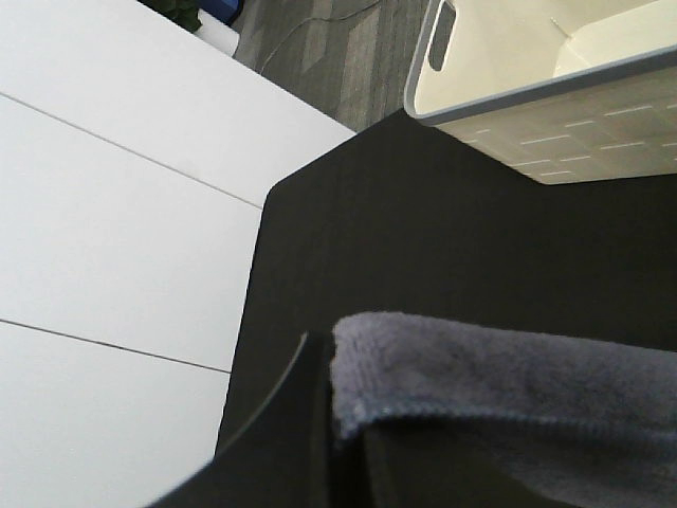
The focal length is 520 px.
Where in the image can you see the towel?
[508, 382]

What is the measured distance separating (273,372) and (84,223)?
46.0cm

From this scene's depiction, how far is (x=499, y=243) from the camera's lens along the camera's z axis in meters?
0.65

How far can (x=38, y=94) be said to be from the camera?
102.3cm

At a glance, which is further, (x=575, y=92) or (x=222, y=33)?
(x=222, y=33)

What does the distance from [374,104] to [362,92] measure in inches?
6.20

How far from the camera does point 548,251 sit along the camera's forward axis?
0.59m

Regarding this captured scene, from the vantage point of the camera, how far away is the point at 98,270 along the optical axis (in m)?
1.00

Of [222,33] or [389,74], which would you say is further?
[222,33]

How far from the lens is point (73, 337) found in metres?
0.94

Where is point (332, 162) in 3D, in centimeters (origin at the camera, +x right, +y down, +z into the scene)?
(-0.8, -13.9, 105.9)

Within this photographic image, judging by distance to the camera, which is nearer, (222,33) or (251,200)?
(251,200)

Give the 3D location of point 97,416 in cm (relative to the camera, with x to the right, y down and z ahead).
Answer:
(-42.1, 32.7, 93.0)

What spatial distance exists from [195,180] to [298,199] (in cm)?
25.4

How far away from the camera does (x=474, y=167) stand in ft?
2.40

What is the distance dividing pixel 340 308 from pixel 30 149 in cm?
65.4

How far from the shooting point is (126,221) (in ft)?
3.48

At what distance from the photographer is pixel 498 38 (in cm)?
65.0
